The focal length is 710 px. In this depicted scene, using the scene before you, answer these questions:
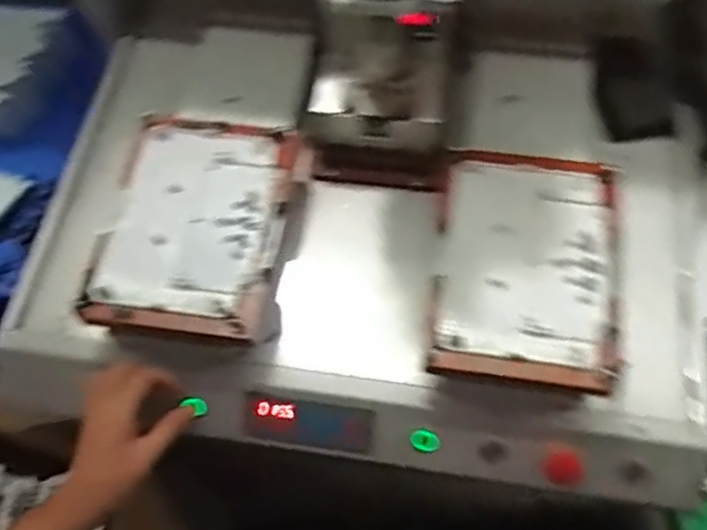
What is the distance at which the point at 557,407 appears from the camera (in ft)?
2.00

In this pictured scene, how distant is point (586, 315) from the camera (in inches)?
22.97

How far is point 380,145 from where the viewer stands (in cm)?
70.7

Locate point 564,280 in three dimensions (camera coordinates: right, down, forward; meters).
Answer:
(0.179, 0.013, 0.601)

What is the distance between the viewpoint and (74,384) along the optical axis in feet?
2.07

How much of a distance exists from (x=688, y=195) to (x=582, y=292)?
23.2 centimetres

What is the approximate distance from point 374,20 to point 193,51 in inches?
12.45

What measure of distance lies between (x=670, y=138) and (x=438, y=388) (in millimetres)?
383

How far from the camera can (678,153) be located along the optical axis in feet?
2.46

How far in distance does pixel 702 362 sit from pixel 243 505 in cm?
54.9

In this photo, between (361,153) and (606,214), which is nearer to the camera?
(606,214)

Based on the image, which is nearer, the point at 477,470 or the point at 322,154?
the point at 477,470

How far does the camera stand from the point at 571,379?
0.57 meters

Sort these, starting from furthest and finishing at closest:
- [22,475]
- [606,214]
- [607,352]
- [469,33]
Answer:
[469,33] > [22,475] > [606,214] > [607,352]

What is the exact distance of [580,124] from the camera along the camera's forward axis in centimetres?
73.9

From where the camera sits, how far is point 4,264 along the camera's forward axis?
0.82 meters

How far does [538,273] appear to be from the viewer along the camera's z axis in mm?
602

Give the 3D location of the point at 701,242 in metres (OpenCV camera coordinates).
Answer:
(0.348, -0.023, 0.706)

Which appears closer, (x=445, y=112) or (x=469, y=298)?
(x=469, y=298)

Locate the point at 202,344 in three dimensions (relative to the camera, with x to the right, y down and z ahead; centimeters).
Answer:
(-13.3, 7.0, 62.2)

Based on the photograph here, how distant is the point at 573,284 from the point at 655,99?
0.942 feet

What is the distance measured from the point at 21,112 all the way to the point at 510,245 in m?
0.64

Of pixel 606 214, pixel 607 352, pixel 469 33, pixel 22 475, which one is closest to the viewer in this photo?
pixel 607 352
